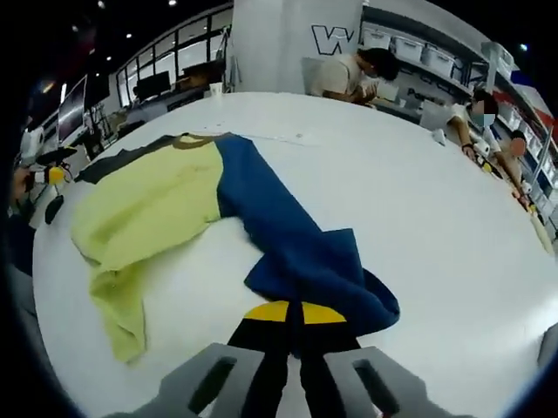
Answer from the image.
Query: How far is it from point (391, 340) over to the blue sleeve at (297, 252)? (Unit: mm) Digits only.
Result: 104
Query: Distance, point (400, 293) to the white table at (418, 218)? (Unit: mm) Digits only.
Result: 115
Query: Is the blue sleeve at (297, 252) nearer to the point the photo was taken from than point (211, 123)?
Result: yes
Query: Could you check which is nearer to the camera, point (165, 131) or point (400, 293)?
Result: point (400, 293)
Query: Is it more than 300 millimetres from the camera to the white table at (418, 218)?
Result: no
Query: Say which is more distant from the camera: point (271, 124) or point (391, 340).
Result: point (271, 124)
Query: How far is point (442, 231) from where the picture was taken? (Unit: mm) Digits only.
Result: 179
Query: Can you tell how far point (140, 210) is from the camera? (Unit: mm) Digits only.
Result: 178
